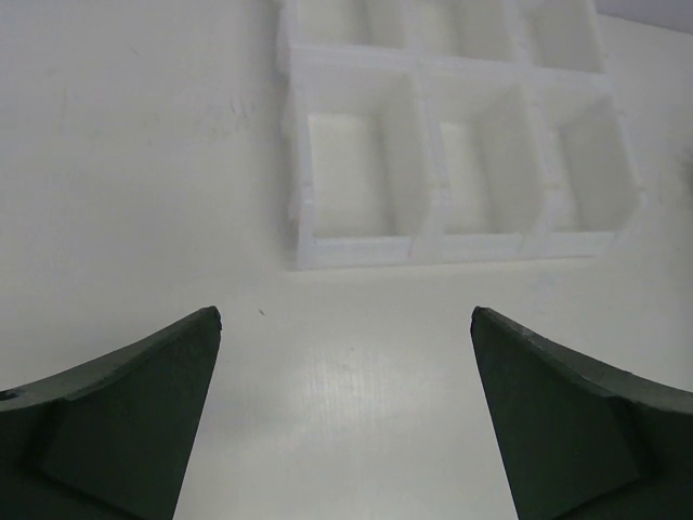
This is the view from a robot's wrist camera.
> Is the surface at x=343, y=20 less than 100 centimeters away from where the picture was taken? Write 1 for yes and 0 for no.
1
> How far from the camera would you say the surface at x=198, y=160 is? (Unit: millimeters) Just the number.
399
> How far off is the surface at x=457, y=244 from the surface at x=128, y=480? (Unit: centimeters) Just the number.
35.9
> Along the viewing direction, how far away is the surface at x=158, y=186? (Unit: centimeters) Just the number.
38.5
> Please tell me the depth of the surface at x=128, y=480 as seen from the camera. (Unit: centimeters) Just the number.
8.9
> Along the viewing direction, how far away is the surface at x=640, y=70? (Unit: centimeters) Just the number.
59.2
